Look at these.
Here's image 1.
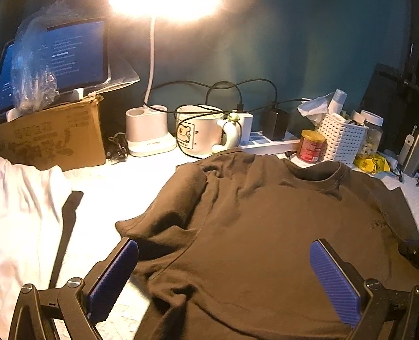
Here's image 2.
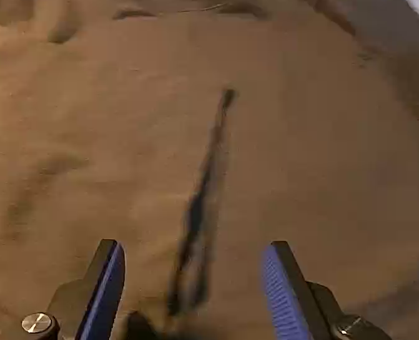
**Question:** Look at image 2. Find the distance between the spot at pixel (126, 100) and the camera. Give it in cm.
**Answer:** The depth of the spot at pixel (126, 100) is 21.0 cm.

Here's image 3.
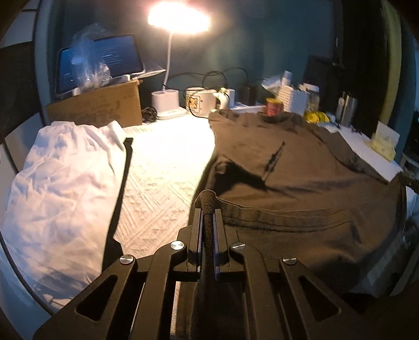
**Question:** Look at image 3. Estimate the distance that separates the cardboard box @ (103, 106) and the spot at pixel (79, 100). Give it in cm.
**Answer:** A string stretched from the cardboard box @ (103, 106) to the spot at pixel (79, 100) would measure 6.7 cm.

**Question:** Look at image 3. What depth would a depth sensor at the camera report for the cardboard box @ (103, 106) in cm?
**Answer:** The range from the camera to the cardboard box @ (103, 106) is 31.6 cm.

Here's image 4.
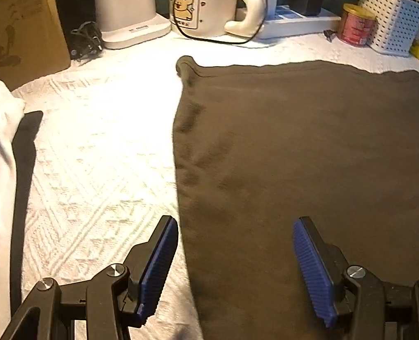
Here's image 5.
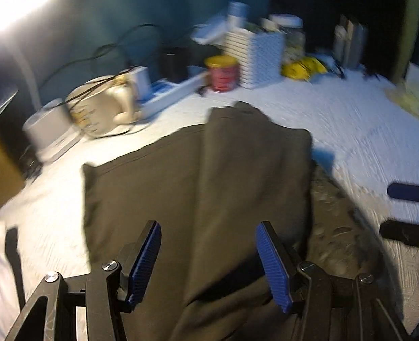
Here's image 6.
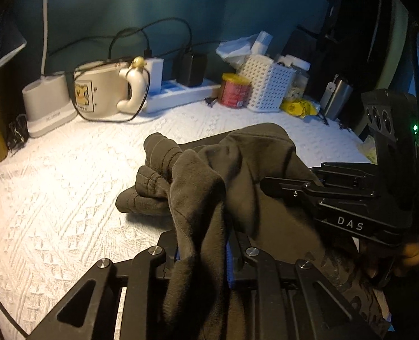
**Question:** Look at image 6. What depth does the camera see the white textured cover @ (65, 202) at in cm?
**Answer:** The white textured cover @ (65, 202) is at a depth of 11.8 cm.

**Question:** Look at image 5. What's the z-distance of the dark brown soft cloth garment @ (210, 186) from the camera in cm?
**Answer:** Relative to the camera, the dark brown soft cloth garment @ (210, 186) sits at a depth of 20.3 cm.

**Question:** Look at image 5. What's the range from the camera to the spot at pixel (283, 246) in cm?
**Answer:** The spot at pixel (283, 246) has a depth from the camera of 8.9 cm.

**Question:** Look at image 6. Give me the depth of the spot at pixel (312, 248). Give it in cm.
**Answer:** The distance from the camera to the spot at pixel (312, 248) is 12.2 cm.

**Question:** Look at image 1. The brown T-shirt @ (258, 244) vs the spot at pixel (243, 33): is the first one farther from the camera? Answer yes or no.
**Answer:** no

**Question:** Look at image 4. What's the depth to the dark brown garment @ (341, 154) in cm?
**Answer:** The dark brown garment @ (341, 154) is at a depth of 18.5 cm.

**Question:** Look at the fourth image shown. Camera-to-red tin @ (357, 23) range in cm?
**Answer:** The z-distance from the camera to the red tin @ (357, 23) is 29.5 cm.

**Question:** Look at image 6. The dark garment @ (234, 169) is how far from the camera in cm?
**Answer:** By my estimate, the dark garment @ (234, 169) is 14.7 cm from the camera.

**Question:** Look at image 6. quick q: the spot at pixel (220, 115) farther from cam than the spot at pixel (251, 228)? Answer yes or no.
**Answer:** yes

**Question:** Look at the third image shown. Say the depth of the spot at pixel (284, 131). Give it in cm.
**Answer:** The distance from the camera to the spot at pixel (284, 131) is 41.8 cm.

